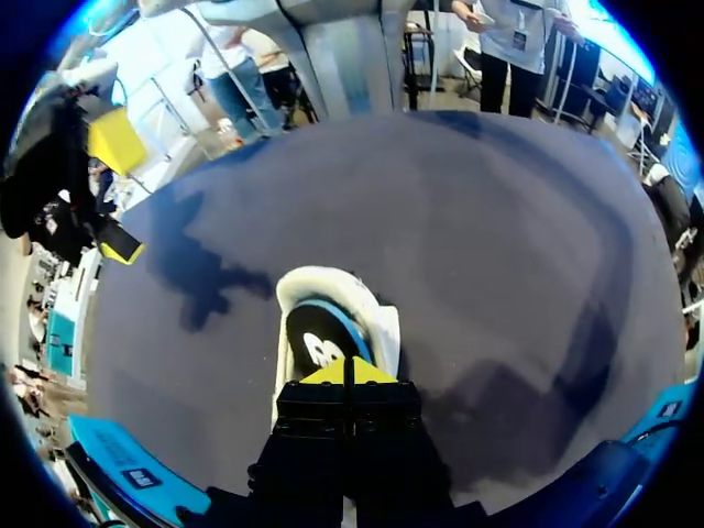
Give the depth of the shoe @ column 375, row 323 relative to the camera. [cm]
Answer:
12.4 cm
How far does the camera sit from the insole @ column 319, row 340 (cm)?
Answer:
12.9 cm
Distance of point column 418, row 155 from the lens (cm)?
Answer:
30.9 cm
What is the depth value of point column 442, row 83 (cm)?
Answer:
179.2 cm
How far from the camera would you say point column 371, row 373 is (cm)?
Answer:
9.4 cm
Say whether point column 366, row 268 is located less than 11 cm from the camera that shot this. Answer yes or no.
Answer:
no
Calculate the distance from the insole @ column 319, row 340 to the shoe @ column 375, row 323. [cm]
Answer:
3.4 cm
please estimate depth for point column 454, row 134
[cm]
Answer:
31.9 cm
